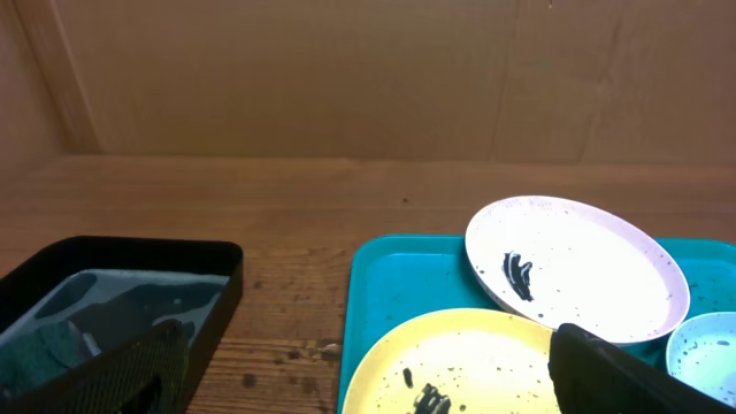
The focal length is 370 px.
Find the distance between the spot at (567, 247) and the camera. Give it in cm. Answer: 38.0
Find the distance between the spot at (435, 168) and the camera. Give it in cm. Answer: 58.0
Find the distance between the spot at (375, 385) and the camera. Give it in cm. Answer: 25.1
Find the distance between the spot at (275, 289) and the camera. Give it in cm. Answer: 35.2
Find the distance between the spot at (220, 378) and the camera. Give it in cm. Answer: 27.1
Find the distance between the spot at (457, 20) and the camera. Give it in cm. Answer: 50.7
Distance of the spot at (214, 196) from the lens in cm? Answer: 50.9
